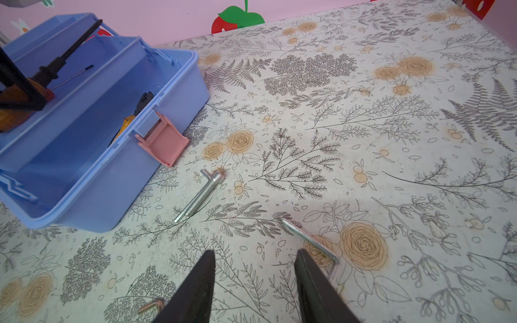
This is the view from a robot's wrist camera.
Best lateral move for the gripper to clear the silver bolt at column 216, row 177: right.
For the pink latch at column 164, row 143 to end up where the silver bolt at column 216, row 177 is, the camera-frame move is 3.0 inches to the right, 1.7 inches down and 0.9 inches back.
